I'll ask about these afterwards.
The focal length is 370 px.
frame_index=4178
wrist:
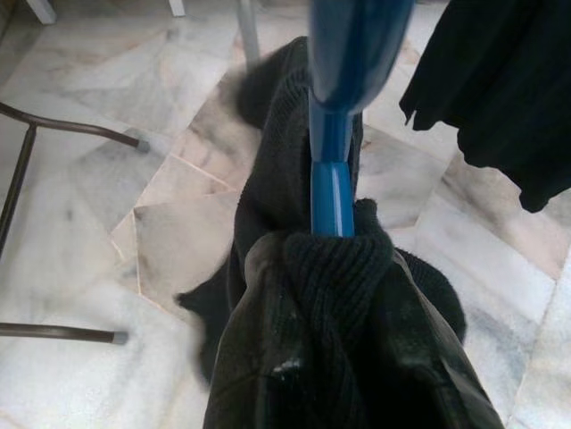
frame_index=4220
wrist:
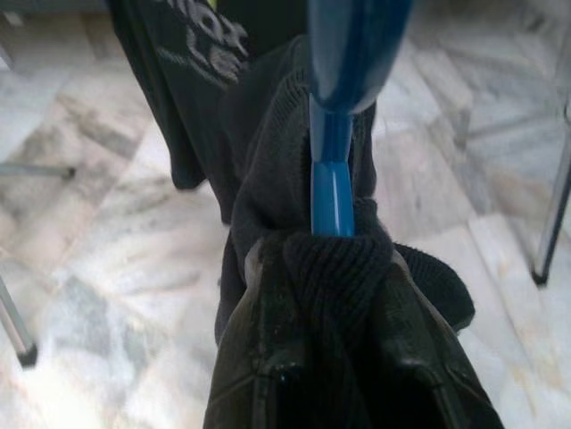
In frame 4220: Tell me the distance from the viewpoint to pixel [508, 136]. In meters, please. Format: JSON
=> {"result_m": 1.049}
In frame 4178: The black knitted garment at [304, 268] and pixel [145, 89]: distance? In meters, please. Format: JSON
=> {"result_m": 1.046}
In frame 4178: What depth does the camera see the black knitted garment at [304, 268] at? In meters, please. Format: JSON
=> {"result_m": 0.062}
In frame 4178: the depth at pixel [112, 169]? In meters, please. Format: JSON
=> {"result_m": 0.855}
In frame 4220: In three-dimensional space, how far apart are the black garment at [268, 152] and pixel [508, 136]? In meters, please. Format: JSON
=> {"result_m": 1.161}
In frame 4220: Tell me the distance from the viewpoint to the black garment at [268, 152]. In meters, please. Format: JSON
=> {"result_m": 0.107}
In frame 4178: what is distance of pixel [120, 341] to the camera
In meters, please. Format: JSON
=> {"result_m": 0.682}
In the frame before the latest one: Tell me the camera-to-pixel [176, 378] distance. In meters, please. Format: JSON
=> {"result_m": 0.661}
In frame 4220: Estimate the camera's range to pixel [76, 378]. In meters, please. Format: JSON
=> {"result_m": 0.681}
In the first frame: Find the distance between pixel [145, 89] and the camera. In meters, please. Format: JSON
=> {"result_m": 0.968}
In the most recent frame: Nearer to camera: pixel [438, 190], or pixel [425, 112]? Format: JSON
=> {"result": "pixel [438, 190]"}
